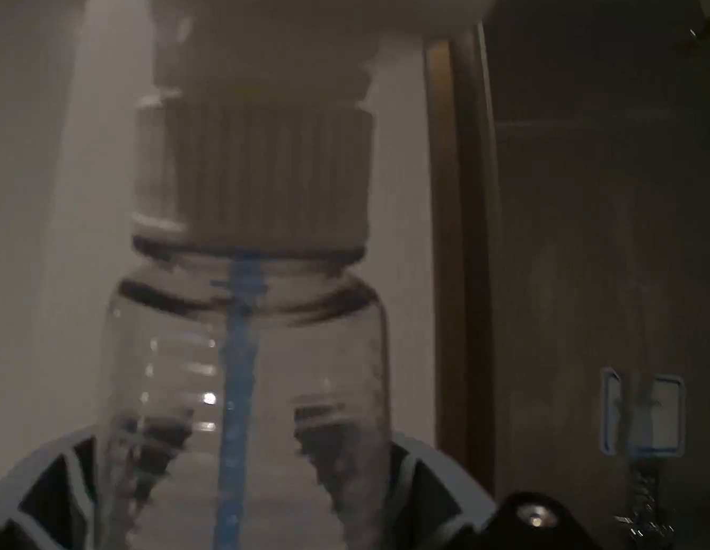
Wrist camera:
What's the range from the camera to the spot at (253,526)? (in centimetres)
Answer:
It's roughly 7.7 centimetres from the lens.
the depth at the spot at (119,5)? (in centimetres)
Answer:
Roughly 36.5 centimetres from the viewpoint.
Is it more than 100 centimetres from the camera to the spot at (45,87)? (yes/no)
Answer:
No.
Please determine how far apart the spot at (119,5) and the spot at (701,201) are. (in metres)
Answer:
Close to 0.508 metres.
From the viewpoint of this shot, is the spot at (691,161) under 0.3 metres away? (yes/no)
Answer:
No.
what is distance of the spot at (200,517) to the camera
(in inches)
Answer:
Estimated at 3.0 inches.
